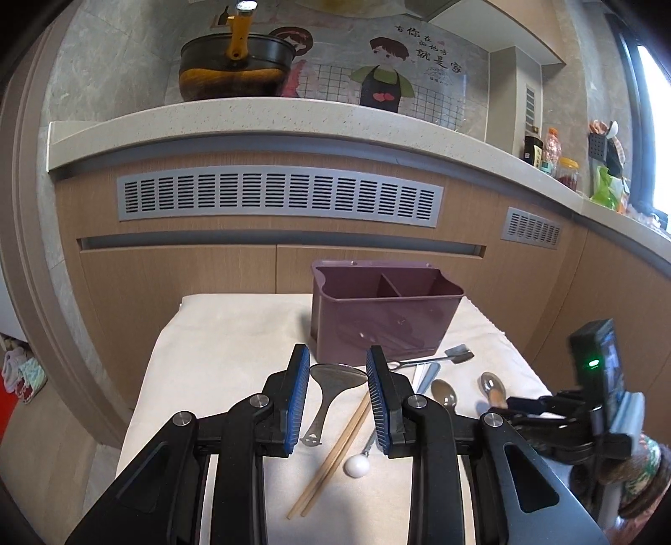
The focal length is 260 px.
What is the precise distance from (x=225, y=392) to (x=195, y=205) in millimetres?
288

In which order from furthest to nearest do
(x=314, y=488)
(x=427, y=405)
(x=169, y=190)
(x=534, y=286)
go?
(x=534, y=286), (x=169, y=190), (x=314, y=488), (x=427, y=405)

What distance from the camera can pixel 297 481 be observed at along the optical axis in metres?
0.17

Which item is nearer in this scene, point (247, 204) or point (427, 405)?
point (427, 405)

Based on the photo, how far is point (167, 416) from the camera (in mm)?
201

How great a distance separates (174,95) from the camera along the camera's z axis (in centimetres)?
62.2

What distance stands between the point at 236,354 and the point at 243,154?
0.29m

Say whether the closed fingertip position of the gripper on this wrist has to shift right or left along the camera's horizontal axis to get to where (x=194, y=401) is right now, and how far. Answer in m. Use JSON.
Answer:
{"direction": "left", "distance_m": 0.154}

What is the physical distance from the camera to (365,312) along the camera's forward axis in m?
0.27

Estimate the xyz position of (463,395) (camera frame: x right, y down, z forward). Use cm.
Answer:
(15.9, 14.2, 27.5)

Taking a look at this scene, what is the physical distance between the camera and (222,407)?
0.755 ft

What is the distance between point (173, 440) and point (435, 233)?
0.49 metres

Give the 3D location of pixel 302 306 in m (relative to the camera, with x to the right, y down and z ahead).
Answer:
(-0.057, 0.038, 0.423)

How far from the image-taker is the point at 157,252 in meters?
0.37

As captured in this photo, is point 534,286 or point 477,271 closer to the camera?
point 477,271

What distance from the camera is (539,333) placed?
2.260 ft

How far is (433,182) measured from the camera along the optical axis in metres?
0.41

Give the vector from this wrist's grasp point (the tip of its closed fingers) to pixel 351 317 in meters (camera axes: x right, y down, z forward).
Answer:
(0.015, 0.001, 0.138)

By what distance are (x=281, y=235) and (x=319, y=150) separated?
154 millimetres

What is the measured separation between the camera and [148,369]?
0.26 m

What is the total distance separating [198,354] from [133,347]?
32.6 cm

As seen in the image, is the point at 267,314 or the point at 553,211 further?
the point at 553,211

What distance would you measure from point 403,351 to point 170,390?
0.29 metres

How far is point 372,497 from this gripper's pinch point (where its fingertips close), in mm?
156

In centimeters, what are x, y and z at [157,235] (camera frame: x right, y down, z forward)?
(-31.2, -8.3, 36.7)

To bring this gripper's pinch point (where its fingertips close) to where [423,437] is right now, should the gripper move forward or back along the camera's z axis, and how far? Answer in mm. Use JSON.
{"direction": "back", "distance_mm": 68}

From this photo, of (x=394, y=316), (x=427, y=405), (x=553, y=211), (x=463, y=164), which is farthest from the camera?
(x=553, y=211)
